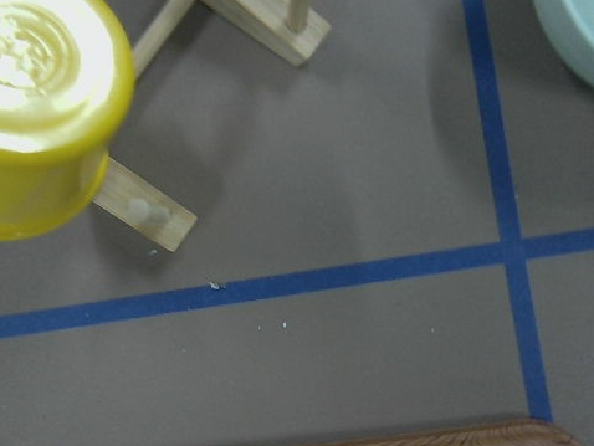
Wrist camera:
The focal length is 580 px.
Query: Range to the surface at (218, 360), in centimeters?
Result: 25.7 cm.
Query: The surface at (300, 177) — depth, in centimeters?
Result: 26.4 cm.
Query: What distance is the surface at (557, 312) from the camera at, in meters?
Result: 0.268 m.
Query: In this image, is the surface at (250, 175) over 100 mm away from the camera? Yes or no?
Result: Yes.
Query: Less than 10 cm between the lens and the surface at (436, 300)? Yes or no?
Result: No.
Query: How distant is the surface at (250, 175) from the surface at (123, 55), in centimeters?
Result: 10.1 cm.
